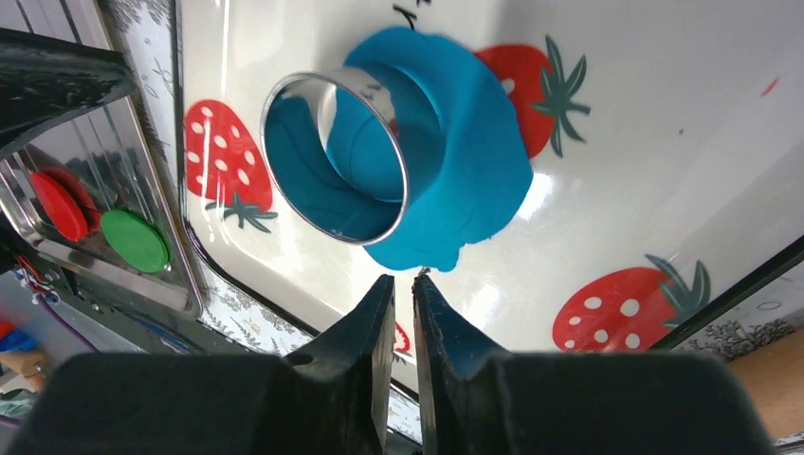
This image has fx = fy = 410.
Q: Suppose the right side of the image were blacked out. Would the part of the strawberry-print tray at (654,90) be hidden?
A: yes
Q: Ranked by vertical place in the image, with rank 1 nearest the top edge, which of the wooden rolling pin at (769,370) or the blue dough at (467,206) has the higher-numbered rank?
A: the wooden rolling pin
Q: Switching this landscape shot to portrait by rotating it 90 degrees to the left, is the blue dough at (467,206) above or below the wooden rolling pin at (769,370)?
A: below
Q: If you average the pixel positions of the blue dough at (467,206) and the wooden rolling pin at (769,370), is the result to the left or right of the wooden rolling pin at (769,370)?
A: left
